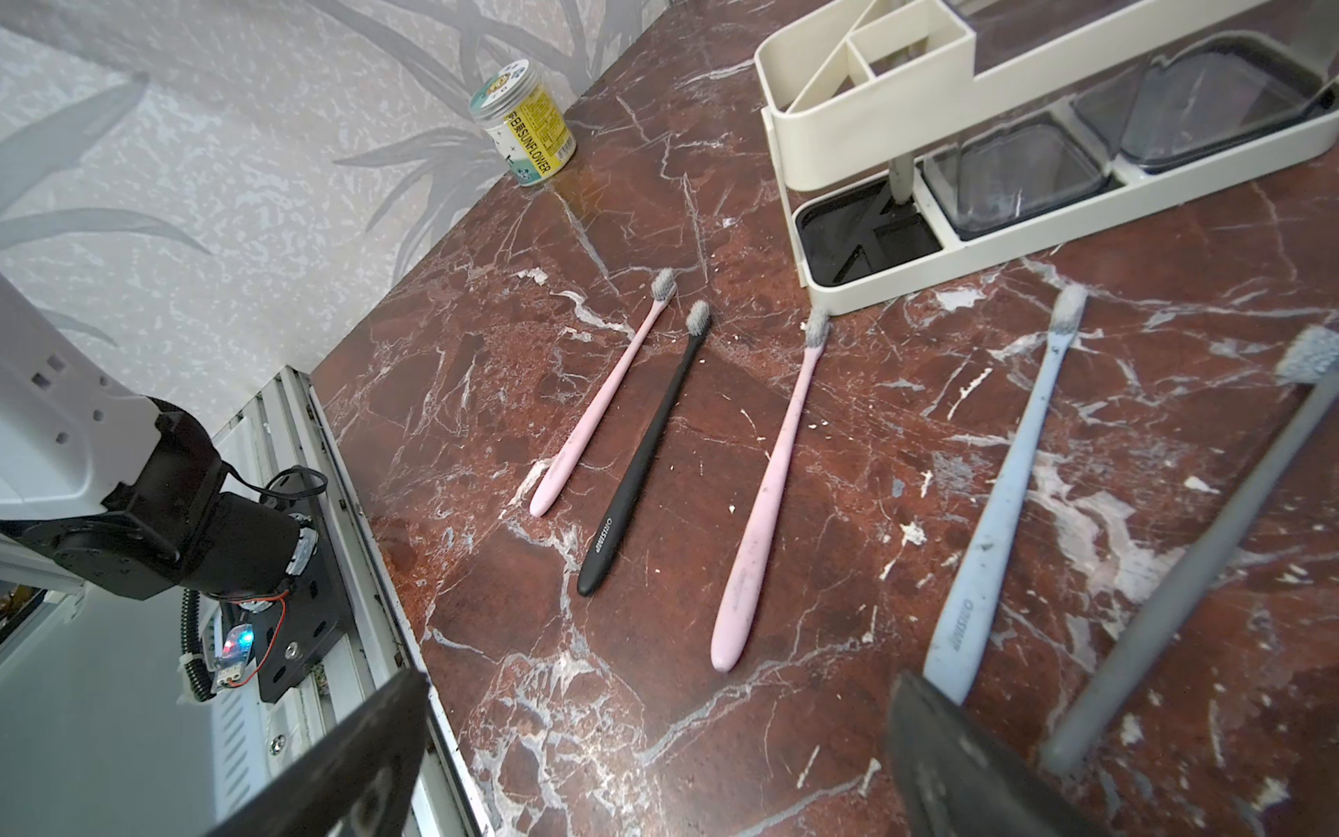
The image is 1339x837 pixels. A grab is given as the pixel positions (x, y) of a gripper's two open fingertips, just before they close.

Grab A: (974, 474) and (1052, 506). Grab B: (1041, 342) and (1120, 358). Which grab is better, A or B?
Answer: A

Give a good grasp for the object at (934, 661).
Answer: [[969, 460], [1066, 491]]

